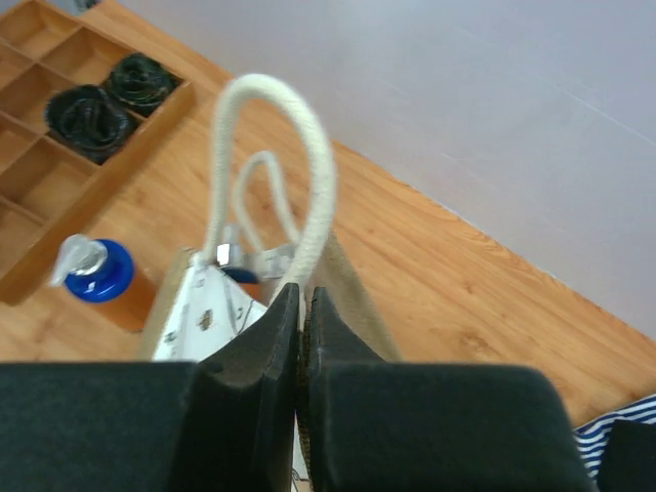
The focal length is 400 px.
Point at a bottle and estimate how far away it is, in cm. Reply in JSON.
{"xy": [98, 272], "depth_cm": 31.3}
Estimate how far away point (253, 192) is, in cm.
53.4
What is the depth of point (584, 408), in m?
0.49
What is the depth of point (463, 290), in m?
0.53
